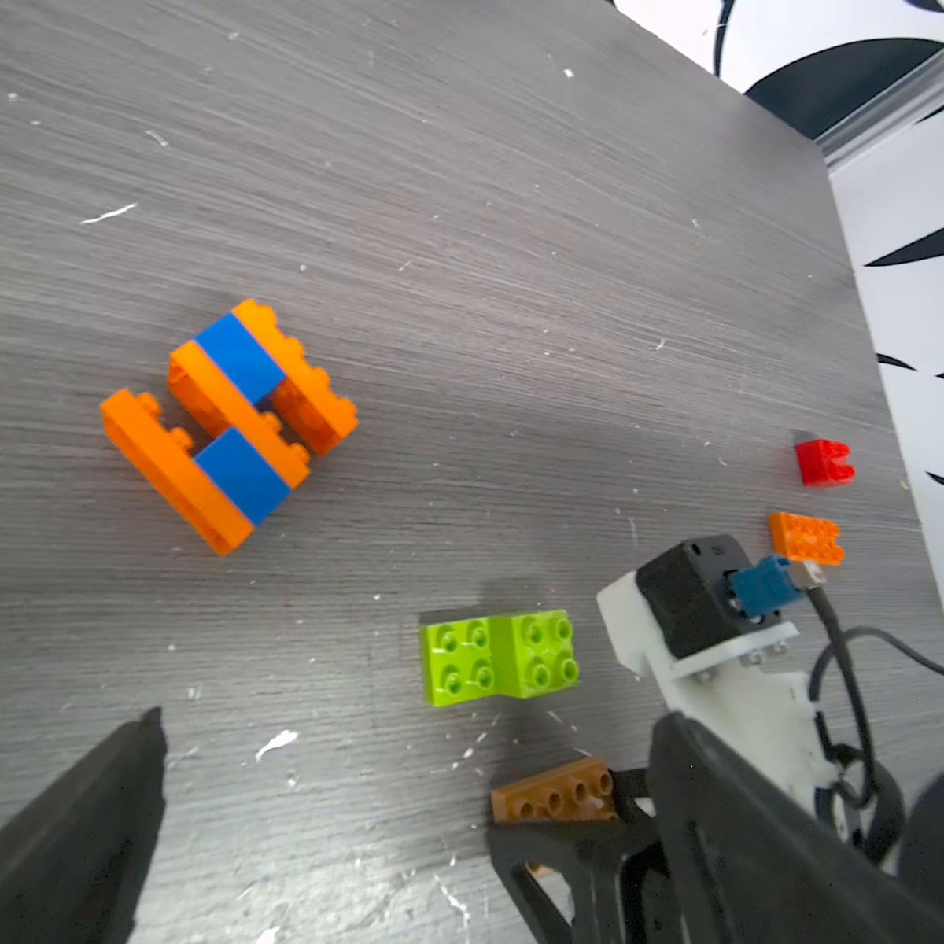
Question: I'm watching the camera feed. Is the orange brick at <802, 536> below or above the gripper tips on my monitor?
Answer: above

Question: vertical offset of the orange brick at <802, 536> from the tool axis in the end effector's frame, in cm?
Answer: 13.2 cm down

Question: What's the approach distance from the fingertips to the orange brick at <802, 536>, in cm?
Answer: 25.2 cm

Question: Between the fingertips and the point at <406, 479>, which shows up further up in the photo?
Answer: the point at <406, 479>

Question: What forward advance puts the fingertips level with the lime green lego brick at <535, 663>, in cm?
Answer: 10.3 cm

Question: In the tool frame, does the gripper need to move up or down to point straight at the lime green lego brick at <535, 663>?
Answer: down

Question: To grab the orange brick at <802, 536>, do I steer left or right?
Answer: right

